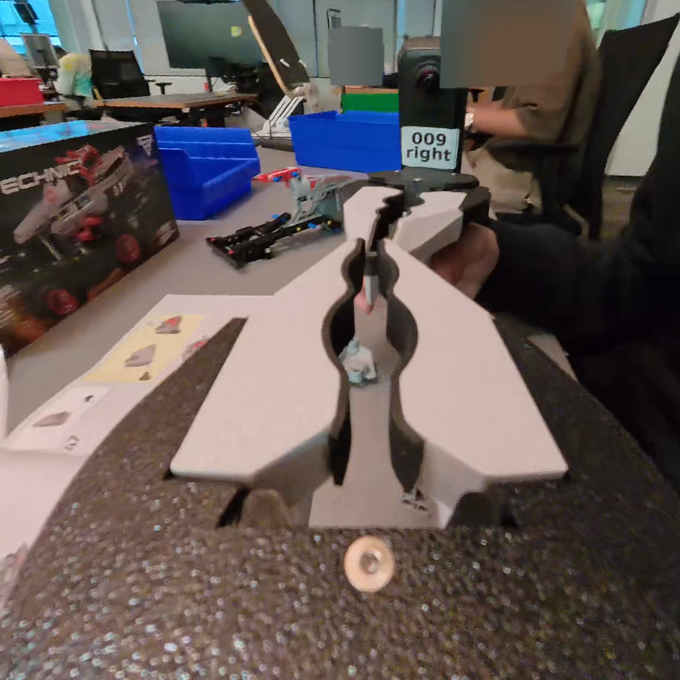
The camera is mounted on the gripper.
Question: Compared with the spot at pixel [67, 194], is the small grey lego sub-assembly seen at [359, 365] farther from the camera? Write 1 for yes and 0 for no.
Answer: 0

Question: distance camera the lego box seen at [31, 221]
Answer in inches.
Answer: 13.1 in

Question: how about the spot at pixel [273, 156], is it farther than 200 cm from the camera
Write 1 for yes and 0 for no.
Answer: 0

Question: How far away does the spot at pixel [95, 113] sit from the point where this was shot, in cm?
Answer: 401.4 cm

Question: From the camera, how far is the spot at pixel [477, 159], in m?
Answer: 1.186 m

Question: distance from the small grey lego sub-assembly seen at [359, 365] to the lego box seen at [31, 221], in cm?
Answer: 28.3 cm

